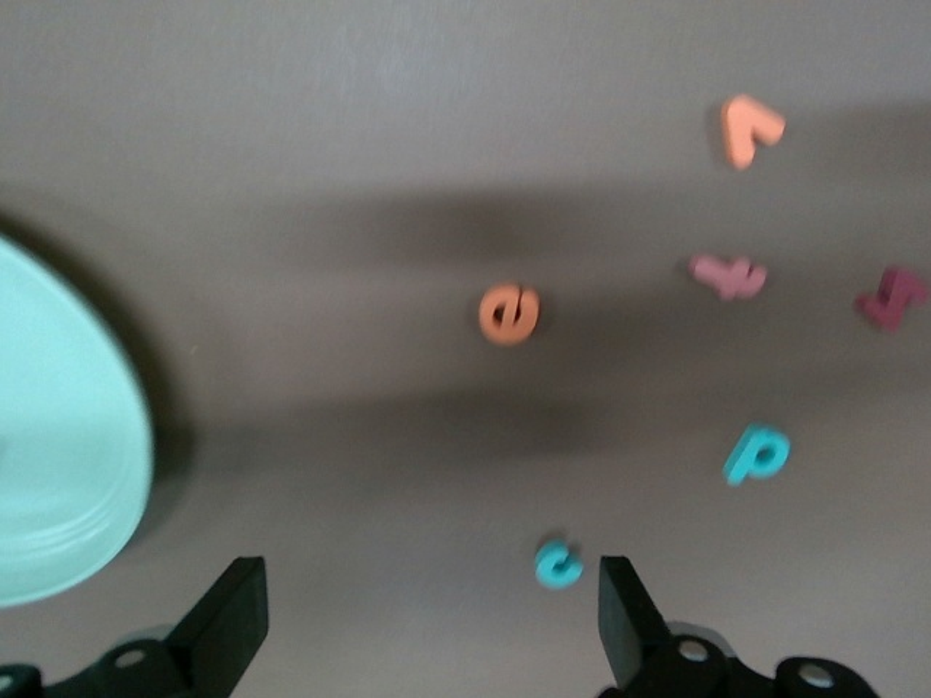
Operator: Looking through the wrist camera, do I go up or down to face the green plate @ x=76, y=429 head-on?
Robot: up
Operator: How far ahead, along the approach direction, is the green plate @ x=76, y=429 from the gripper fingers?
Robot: around 9.5 cm
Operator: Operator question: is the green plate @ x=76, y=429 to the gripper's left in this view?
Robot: yep
